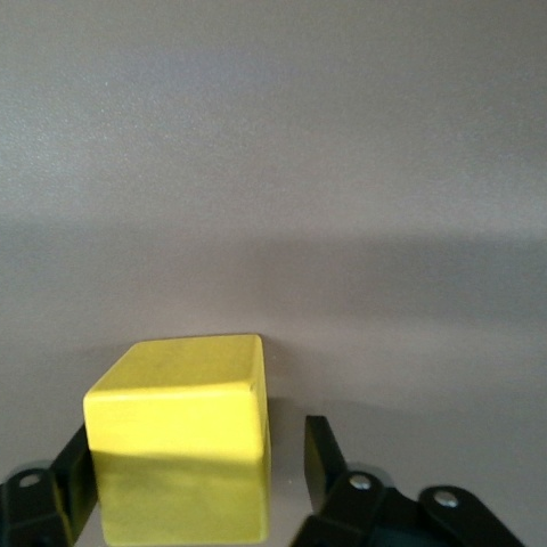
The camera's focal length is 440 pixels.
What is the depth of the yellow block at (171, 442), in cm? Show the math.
Actual span ≈ 5.1 cm
Edges: (90, 448), (267, 437)
Span in the image = √((267 - 90)² + (448 - 437)²) = 177 px
Distance from the camera = focal length · actual span / span in the image = 440 · 5.1 / 177 = 12.7 cm
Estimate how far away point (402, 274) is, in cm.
16.0
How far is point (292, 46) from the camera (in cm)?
14.9
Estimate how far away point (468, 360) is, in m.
0.163
